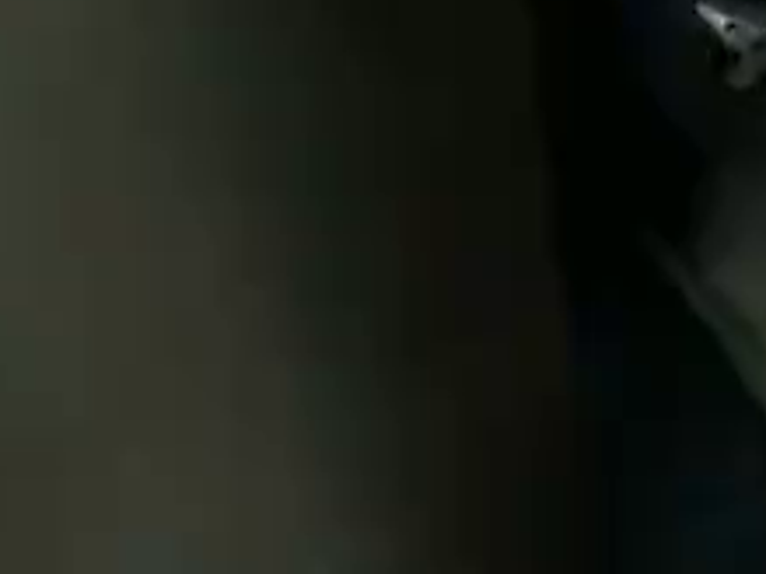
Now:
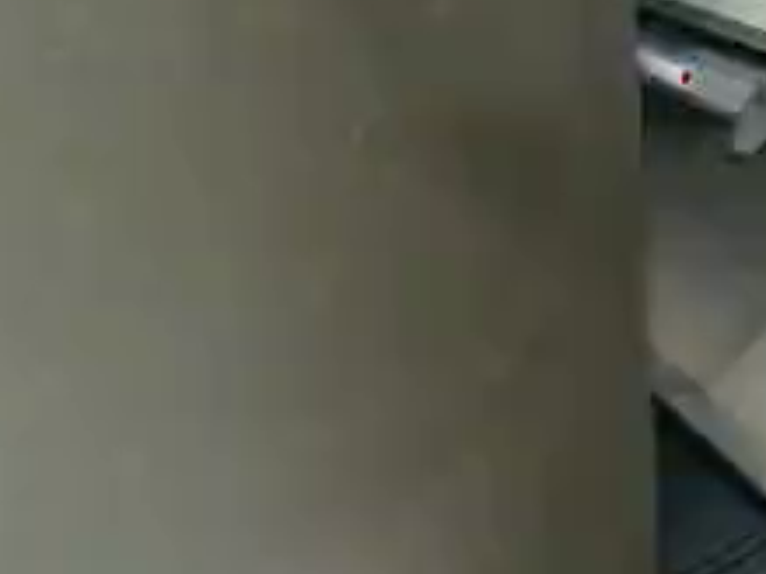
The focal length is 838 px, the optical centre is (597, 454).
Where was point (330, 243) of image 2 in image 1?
[238, 47]
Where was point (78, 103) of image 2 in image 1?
out of view
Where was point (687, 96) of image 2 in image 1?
[724, 42]
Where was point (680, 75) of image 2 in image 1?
[725, 25]
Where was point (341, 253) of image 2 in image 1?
[246, 56]
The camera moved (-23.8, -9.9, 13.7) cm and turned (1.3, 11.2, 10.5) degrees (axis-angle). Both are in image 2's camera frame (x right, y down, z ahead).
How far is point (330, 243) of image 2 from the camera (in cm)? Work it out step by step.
In image 1: (238, 47)
Lens distortion: small
With the camera's turn undone = (238, 47) rotated by (-1.3, -11.2, -10.5) degrees = (-49, 118)
Disparity in x = -49 − 330 = -379 px
Pixels from centre = -49 − 597 = -646 px
Depth = (focal length × move right − pixels from centre × move ahead) / disparity = (838 × (-23.8) − (-646) × 13.7) / (-379) = (-19944.4 − (-8850.2)) / (-379) = -11094.2 / (-379) = 29.3 cm
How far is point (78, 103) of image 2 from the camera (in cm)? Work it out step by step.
In image 1: out of view, so can't triangulate
Depth by eye ≈ 20.8 cm
